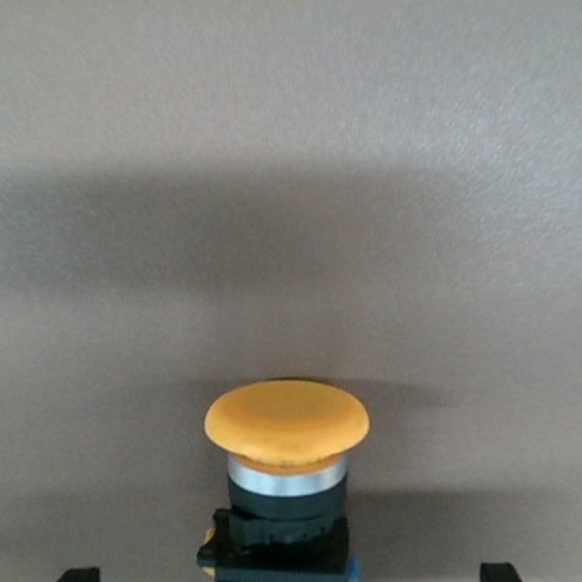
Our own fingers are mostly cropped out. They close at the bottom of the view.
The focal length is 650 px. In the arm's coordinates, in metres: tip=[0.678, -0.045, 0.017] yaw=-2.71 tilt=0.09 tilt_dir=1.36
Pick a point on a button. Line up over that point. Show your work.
Button: pixel (283, 515)
Going straight down, the gripper lands at: (290, 577)
Error right in the image ~ 0.000 m
Error up in the image ~ 0.022 m
Image right, in the arm's axes = (cos(yaw), sin(yaw)) = (cos(-2.71), sin(-2.71)) = (-0.908, -0.418)
Image up, in the arm's axes = (-sin(yaw), cos(yaw)) = (0.418, -0.908)
Move = error right * image right + error up * image up = 0.000 * (-0.908, -0.418) + 0.022 * (0.418, -0.908) = (0.009, -0.020) m
Goal = tip + move = (0.678, -0.045) + (0.009, -0.020) = (0.687, -0.065) m
Length of the move = sqrt(0.009**2 + (-0.020)**2) = 0.022 m
Lined up before moving (within 0.02 m)? 0.022 >= 0.02, so no
